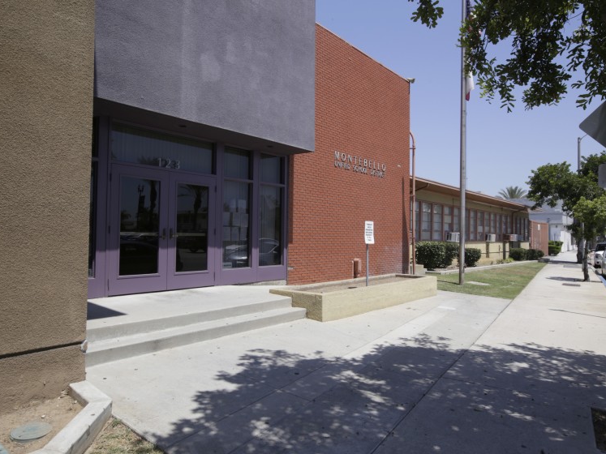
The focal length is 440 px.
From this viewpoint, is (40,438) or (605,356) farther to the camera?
(605,356)

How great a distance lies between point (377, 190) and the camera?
14.0 meters

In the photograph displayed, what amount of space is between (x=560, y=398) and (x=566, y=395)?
6.5 inches

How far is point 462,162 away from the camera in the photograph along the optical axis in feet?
49.3

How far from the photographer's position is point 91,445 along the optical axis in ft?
11.2

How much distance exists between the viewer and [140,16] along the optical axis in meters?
7.00

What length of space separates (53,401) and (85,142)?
2412 mm

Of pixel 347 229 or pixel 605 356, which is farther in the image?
pixel 347 229

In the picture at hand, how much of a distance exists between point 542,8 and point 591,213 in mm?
14870

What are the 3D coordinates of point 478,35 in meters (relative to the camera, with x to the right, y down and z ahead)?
(2.26, -2.47, 5.67)

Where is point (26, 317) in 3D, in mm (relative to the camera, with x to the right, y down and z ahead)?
(-2398, 784, 3834)

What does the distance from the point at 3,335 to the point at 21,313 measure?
210 millimetres

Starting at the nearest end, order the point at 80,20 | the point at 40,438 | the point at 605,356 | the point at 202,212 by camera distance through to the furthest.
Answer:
1. the point at 40,438
2. the point at 80,20
3. the point at 605,356
4. the point at 202,212

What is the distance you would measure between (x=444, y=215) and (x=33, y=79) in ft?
69.5

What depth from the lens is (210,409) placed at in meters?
4.16

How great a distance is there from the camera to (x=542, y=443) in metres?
3.66

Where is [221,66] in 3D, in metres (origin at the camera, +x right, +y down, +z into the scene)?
(-1.53, -3.00, 8.23)

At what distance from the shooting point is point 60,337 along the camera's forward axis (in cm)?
407

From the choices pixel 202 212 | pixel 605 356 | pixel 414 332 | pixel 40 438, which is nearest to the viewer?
pixel 40 438

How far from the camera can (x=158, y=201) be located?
845cm

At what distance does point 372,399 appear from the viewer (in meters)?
4.56

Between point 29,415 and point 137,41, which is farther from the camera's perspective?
point 137,41

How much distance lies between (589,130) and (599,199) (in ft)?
47.4
